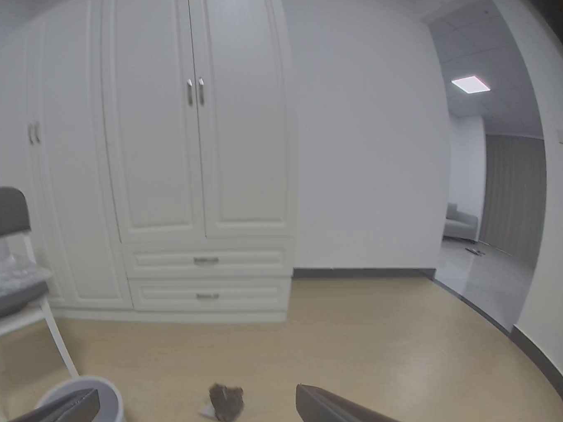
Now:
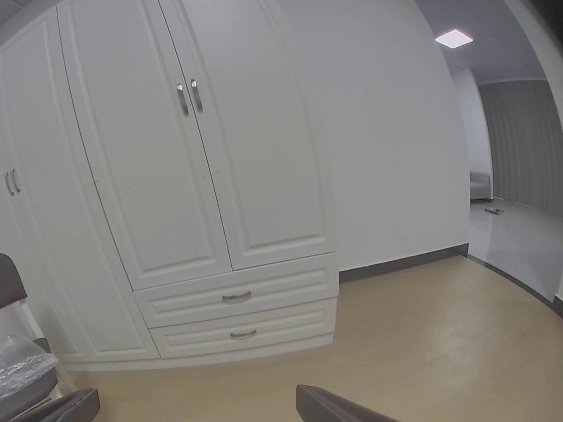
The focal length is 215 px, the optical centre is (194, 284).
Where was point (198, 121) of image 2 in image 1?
[199, 112]
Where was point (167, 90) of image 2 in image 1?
[179, 83]
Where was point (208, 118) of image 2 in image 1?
[207, 111]
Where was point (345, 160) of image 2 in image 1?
[327, 170]
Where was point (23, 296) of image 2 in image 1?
[27, 228]
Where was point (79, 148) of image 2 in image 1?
[99, 116]
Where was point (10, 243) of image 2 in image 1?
[19, 186]
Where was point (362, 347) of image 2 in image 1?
[310, 328]
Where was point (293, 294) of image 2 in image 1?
[253, 267]
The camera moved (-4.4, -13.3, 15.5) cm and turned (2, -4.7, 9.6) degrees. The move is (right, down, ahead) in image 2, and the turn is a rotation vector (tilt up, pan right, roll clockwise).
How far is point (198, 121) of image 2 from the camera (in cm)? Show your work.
In image 1: (199, 112)
Lens distortion: too large to triangulate
Depth by eye ~ 57.3 cm
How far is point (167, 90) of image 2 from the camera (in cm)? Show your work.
In image 1: (179, 83)
Lens distortion: too large to triangulate
Depth by eye ~ 53.6 cm
